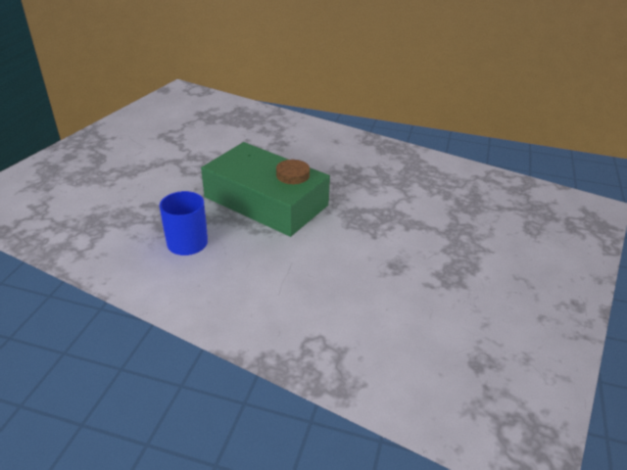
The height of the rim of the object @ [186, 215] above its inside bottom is 0.042m.
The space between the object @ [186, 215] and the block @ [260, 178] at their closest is 0.050m.
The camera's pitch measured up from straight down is 52°.
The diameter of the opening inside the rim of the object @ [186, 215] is 0.040m.
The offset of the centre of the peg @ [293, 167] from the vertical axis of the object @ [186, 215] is 0.131m.
